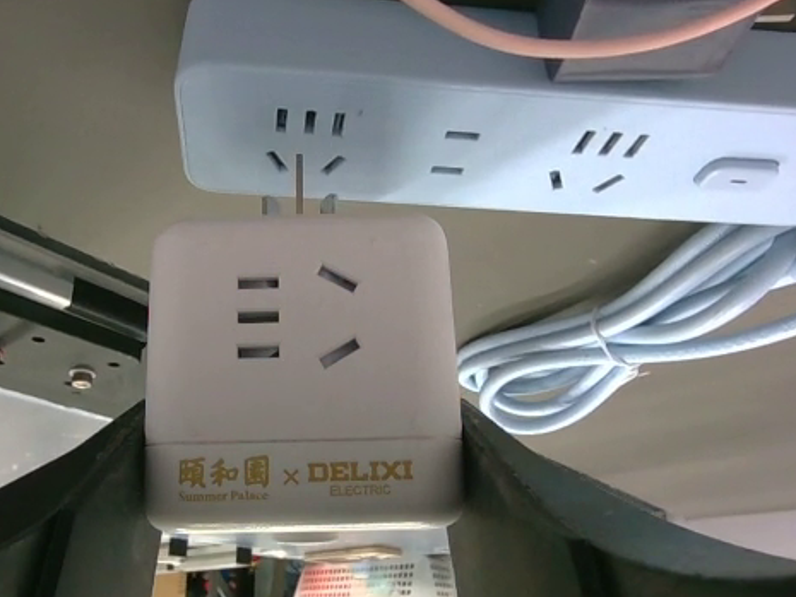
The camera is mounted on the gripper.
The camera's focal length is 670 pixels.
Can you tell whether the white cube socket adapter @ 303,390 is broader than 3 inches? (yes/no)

no

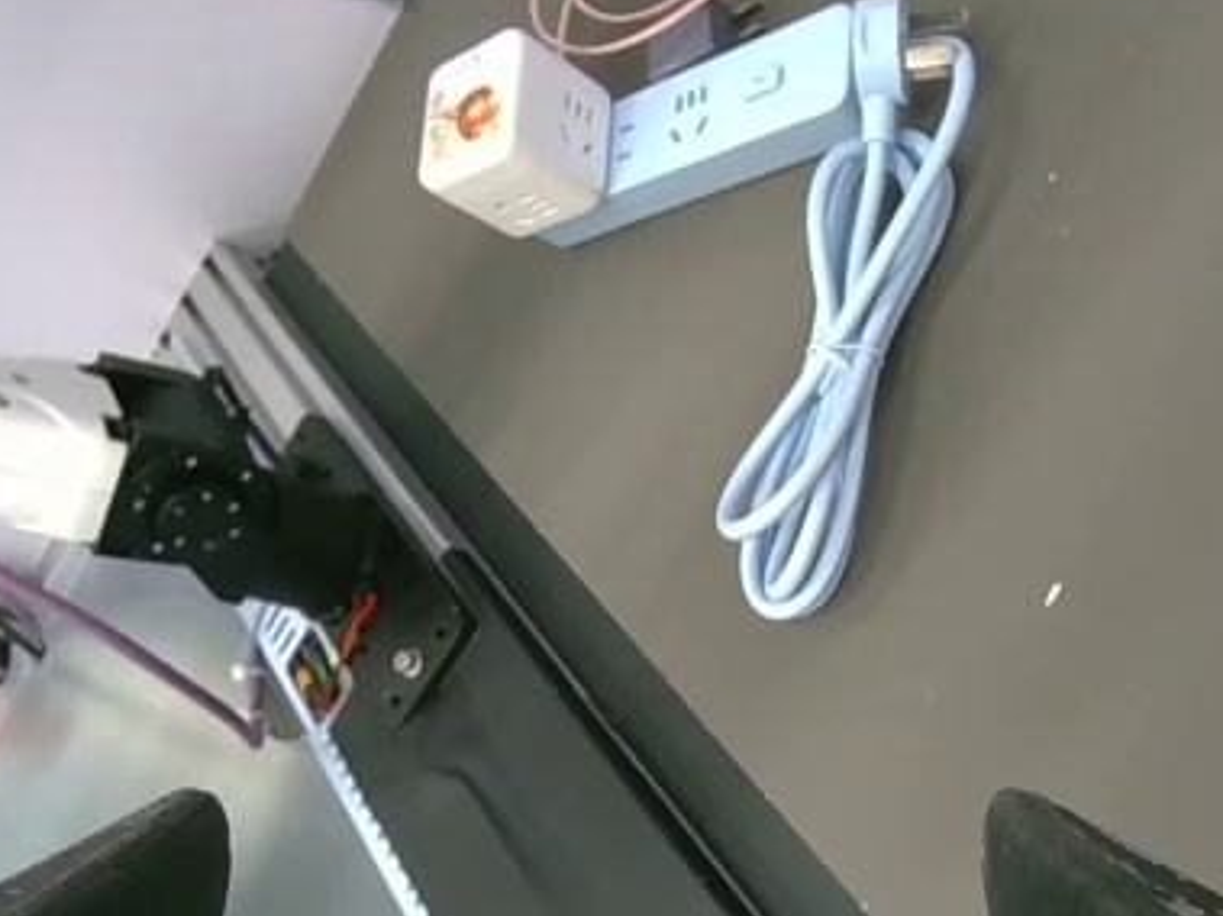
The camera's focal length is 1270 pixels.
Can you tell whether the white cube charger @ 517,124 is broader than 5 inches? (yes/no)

no

